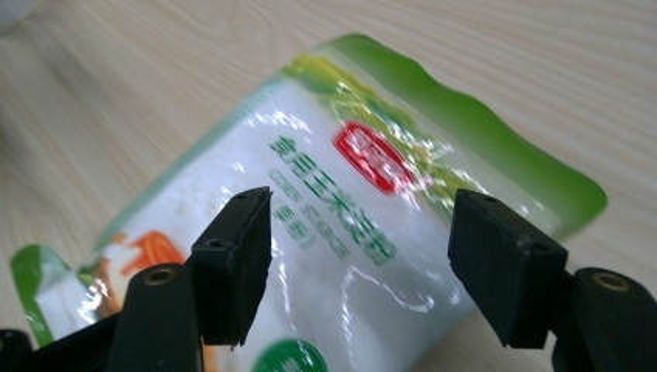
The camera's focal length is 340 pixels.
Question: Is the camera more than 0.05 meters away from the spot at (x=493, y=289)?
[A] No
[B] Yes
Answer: B

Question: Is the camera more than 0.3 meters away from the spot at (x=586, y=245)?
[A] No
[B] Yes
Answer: A

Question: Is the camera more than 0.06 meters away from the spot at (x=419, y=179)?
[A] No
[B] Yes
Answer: B

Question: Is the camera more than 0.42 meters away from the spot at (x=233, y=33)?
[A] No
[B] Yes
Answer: A

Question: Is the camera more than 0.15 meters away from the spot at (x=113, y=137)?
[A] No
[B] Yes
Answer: B

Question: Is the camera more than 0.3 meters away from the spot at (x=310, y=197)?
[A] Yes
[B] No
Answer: B

